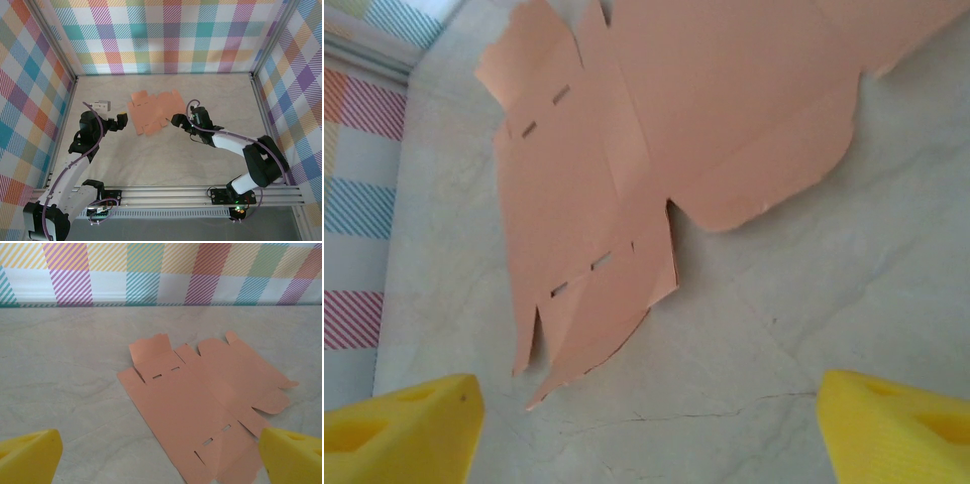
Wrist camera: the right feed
The point at column 673, row 300 lies at a distance from the box at column 658, row 132 of about 9.8 cm.
Measured from the camera, the point at column 573, row 364 is 25.6 cm away.
The camera's distance to the box at column 658, row 132 comes out to 23.2 cm.
The distance from the camera to the point at column 941, row 369 is 12.7 cm.
The point at column 673, row 300 is at a depth of 20.8 cm.
The distance between the lens and the point at column 860, row 308 is 14.6 cm.
